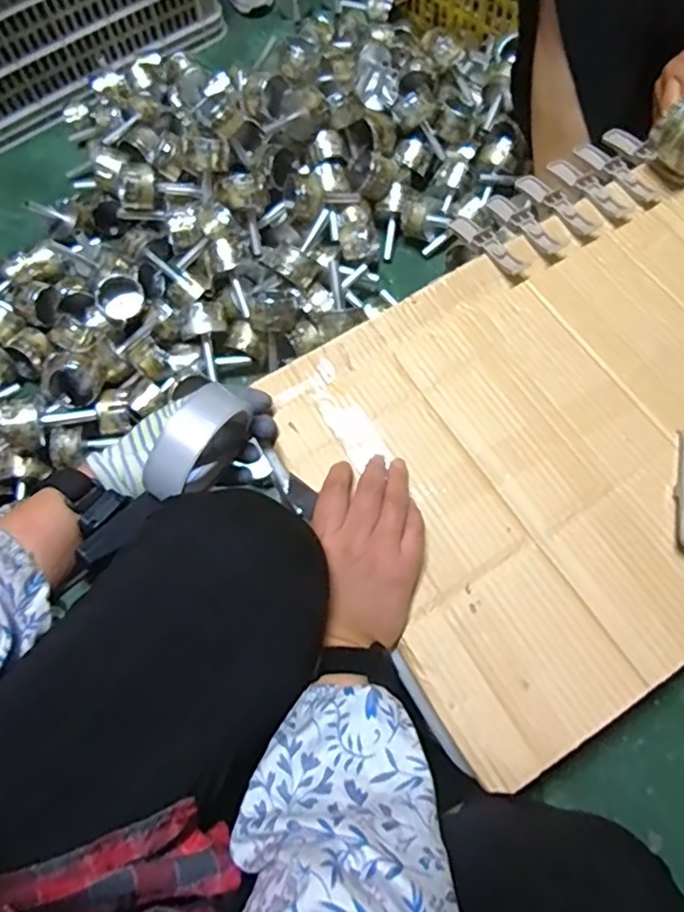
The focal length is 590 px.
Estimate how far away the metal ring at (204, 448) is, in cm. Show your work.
Opposite edges: (226, 388), (158, 499)
Physical size ≈ 9.9 cm
Size in the image = √((226 − 158)² + (499 − 388)²) = 130 px
Depth = focal length × physical size / size in the image = 590 × 9.9 / 130 = 44.9 cm
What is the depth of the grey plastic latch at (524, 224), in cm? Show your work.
Opposite edges: (490, 198), (563, 253)
Physical size ≈ 8.6 cm
Size in the image = √((563 − 490)² + (253 − 198)²) = 91 px
Depth = focal length × physical size / size in the image = 590 × 8.6 / 91 = 55.8 cm
